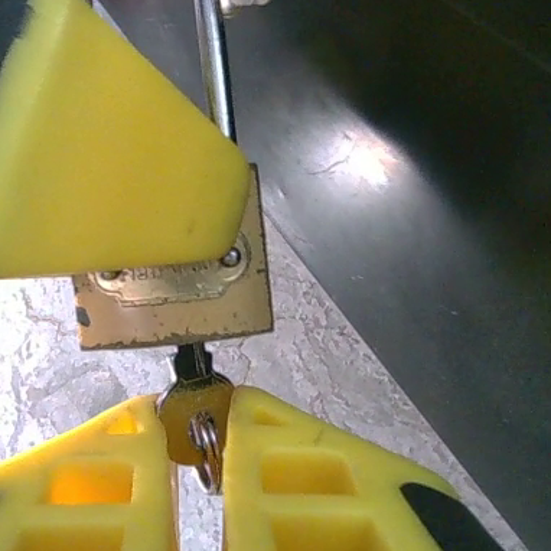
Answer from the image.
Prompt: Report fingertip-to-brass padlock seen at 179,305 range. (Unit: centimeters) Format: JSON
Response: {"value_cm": 2.4}

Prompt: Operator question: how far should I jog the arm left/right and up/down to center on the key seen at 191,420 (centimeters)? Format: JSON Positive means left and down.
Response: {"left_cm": 0.1, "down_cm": -0.6}

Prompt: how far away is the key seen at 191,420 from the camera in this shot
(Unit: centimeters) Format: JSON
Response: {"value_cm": 8.6}

